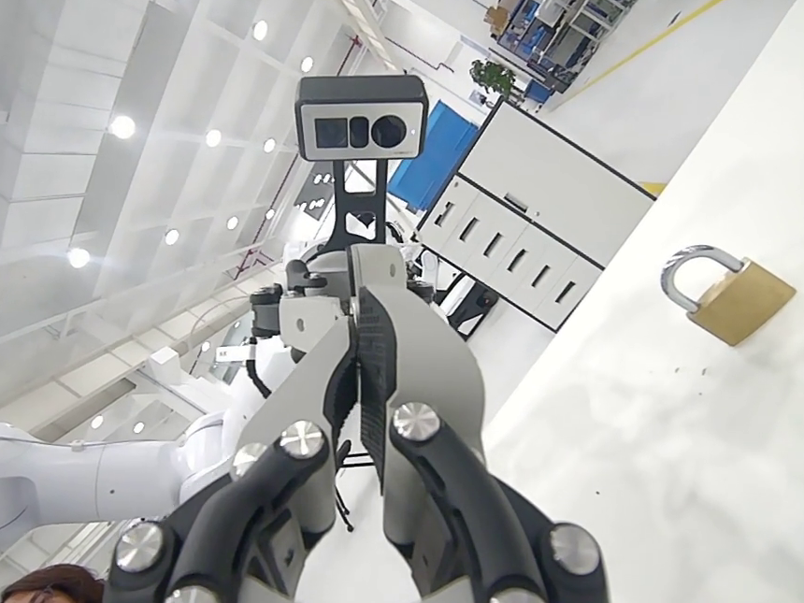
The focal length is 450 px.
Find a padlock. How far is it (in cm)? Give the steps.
Location: (734, 295)
Edges: (698, 326), (743, 259)
Span in the image = sqrt((743 - 698)^2 + (326 - 259)^2) = 81 px
Real span ≈ 4.5 cm
Depth = focal length * real span / span in the image = 450 * 4.5 / 81 = 25.0 cm
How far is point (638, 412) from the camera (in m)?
0.318
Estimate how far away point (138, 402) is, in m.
5.858
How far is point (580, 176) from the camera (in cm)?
186.8
